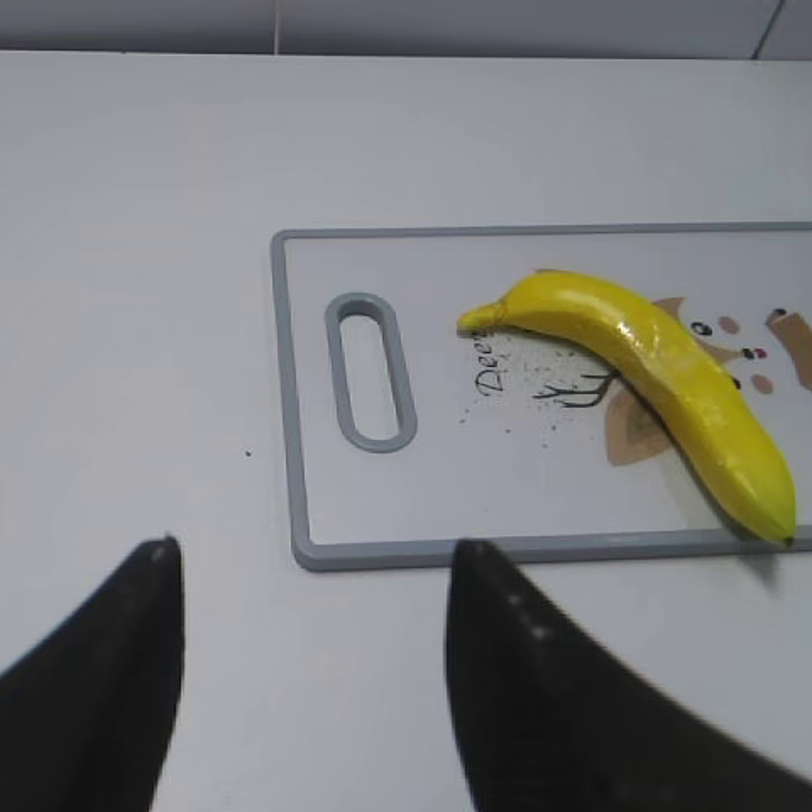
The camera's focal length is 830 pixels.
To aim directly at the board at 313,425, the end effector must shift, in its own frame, down.
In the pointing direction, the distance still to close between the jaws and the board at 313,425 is 0.282 meters.
